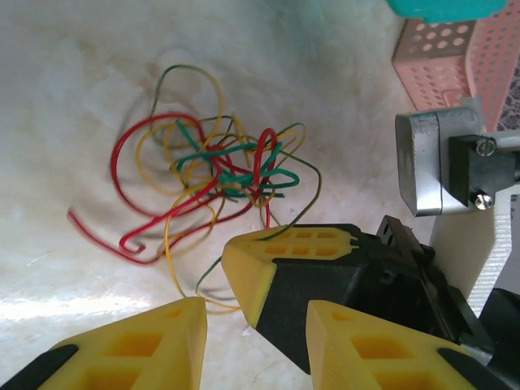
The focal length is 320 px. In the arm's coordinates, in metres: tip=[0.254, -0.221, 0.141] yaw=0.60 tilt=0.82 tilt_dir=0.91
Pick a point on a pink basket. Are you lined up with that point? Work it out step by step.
Pink basket: pixel (447, 62)
Spot straight below the gripper: (96, 221)
Gap right in the picture ≈ 0.340 m
Gap up in the picture ≈ 0.119 m
Picture right, in the arm's axes = (cos(yaw), sin(yaw)) = (cos(0.60), sin(0.60)) = (0.825, 0.565)
Picture up, in the arm's axes = (-sin(yaw), cos(yaw)) = (-0.565, 0.825)
Move = gap right · picture right + gap up · picture up = 0.340 · (0.825, 0.565) + 0.119 · (-0.565, 0.825) = (0.213, 0.290) m
New position = tip + move = (0.254, -0.221) + (0.213, 0.290) = (0.467, 0.069) m
Distance to move = √(0.213² + 0.290²) = 0.360 m
Lined up (within 0.02 m)? 0.360 ≥ 0.02, so no
